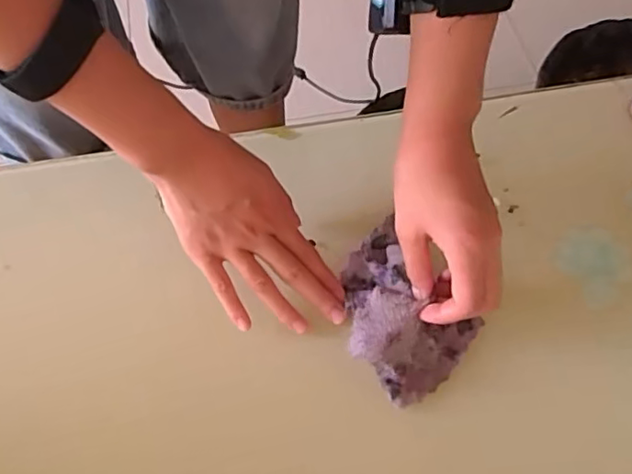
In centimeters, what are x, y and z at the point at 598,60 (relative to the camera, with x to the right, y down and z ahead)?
(42.7, -26.8, 88.8)

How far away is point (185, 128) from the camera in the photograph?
37.3 cm

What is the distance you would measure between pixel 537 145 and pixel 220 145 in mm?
411

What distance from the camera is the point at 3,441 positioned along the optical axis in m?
0.594

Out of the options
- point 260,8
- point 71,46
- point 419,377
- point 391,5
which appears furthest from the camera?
point 260,8

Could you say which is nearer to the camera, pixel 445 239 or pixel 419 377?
pixel 445 239

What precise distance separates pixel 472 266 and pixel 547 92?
36.8 centimetres

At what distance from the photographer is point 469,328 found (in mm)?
433

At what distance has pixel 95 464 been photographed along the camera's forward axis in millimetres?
623

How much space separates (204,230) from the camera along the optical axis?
1.330ft

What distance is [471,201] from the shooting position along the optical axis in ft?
1.175

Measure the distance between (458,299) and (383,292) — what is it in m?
0.059

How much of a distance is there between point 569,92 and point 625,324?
28.0 cm

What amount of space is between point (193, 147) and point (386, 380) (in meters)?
0.202

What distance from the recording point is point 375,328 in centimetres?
39.9

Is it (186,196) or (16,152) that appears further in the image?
(16,152)

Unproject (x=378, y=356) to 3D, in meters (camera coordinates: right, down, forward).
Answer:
(0.042, 0.080, 0.392)

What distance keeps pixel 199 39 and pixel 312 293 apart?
0.356 m

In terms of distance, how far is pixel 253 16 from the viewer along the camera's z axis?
22.96 inches

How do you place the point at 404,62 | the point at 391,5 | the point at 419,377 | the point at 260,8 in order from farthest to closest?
the point at 404,62 → the point at 260,8 → the point at 419,377 → the point at 391,5

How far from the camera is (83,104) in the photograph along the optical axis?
34.0cm

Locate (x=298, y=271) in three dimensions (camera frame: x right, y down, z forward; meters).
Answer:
(-0.013, 0.025, 0.423)

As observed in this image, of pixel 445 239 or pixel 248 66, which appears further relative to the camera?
pixel 248 66
